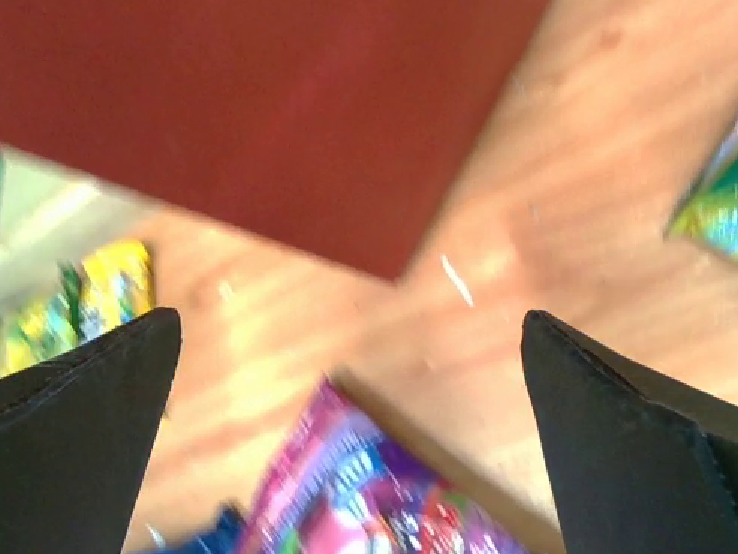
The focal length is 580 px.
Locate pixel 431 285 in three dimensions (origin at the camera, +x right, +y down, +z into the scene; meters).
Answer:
(0.032, 0.004, 0.298)

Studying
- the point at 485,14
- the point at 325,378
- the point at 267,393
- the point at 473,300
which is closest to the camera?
the point at 485,14

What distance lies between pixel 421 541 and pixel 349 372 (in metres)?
0.094

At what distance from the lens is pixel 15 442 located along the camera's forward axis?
83mm

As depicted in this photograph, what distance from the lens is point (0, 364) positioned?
42.8 centimetres

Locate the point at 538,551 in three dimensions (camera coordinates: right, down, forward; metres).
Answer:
(0.073, 0.118, 0.254)

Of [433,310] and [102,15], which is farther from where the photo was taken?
[433,310]

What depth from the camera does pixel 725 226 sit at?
8.19 inches

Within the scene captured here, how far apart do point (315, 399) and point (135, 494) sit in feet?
0.610

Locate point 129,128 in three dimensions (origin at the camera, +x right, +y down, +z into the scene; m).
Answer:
(-0.063, -0.039, 0.152)

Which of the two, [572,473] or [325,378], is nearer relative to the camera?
[572,473]

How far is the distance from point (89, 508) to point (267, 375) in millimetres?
240

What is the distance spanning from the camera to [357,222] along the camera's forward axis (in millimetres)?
250

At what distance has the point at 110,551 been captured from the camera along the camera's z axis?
0.114 metres

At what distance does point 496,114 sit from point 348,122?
113 millimetres

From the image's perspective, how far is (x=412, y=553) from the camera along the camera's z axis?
0.256 metres

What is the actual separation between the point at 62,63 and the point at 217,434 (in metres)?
0.269

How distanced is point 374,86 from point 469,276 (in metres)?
0.115

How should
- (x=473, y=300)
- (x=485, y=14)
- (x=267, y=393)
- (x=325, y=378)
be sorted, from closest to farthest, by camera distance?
(x=485, y=14)
(x=473, y=300)
(x=325, y=378)
(x=267, y=393)

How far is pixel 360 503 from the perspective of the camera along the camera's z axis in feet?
0.892

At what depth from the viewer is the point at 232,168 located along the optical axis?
0.183 meters

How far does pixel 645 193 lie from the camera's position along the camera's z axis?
0.251 meters

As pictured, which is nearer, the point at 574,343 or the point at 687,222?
the point at 574,343
